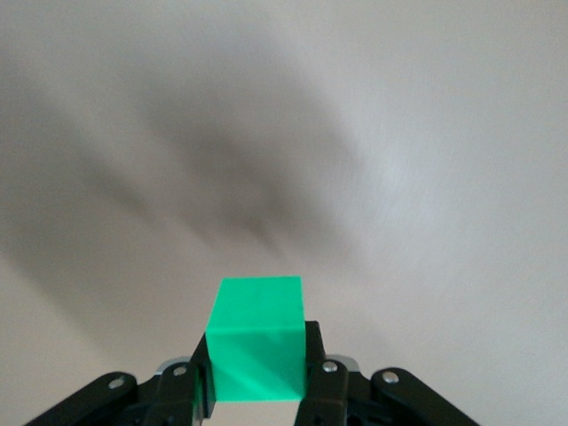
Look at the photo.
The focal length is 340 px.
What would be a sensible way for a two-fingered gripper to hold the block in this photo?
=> Grip it by two opposite flat sides.
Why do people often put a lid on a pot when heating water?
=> A lid traps heat and steam, so the water boils sooner.
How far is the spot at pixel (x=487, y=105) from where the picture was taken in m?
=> 0.207
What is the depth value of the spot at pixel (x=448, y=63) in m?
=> 0.204
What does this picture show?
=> A bright green block sits between the black fingers of a gripper, in front of a plain pale surface with soft shadows.
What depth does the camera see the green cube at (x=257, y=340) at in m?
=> 0.124
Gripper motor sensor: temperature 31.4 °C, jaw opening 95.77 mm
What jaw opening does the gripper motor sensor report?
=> The reported jaw opening is 95.77 mm.
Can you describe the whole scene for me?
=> A black gripper with visible screws reaches in from the bottom of the view, with a green block between its fingers. Behind it is a plain, pale grey surface with a blurry dark shadow across the upper left and middle. Nothing else stands out in view.
